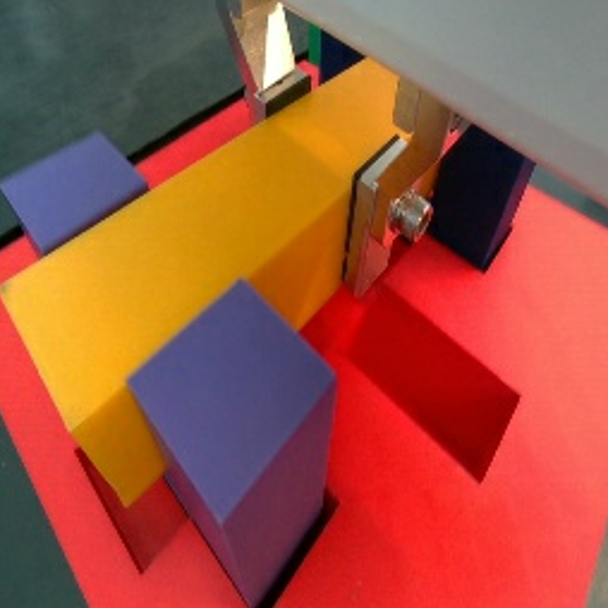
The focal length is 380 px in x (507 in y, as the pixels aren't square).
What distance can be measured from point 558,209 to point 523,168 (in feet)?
0.22

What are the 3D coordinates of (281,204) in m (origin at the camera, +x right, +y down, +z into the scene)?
(-0.006, -0.021, 0.105)

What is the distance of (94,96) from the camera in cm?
27.7

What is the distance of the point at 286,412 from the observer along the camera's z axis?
0.07 meters

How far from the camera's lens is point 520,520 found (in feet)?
0.38

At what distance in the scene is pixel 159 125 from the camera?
0.996 ft

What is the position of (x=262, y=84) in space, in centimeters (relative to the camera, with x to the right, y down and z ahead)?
(-1.4, -5.6, 12.7)

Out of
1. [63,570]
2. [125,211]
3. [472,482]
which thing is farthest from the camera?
[63,570]

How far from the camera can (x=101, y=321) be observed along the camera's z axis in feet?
0.27

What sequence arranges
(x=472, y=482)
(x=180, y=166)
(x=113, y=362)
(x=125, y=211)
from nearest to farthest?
1. (x=113, y=362)
2. (x=125, y=211)
3. (x=472, y=482)
4. (x=180, y=166)

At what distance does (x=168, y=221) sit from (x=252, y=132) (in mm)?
40

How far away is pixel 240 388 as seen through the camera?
0.07 m

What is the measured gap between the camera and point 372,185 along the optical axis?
10.7cm

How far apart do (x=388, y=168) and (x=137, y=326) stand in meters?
0.07

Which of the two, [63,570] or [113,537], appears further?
[63,570]

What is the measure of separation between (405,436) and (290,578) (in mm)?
53

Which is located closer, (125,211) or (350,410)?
(125,211)

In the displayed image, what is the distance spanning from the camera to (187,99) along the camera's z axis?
0.32 metres

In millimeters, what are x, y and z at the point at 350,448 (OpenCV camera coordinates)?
(16, 36, 126)

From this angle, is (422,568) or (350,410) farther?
(350,410)

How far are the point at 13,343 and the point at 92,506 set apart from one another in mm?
67

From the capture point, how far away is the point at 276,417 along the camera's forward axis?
0.07m

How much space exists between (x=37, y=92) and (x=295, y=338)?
0.28 m
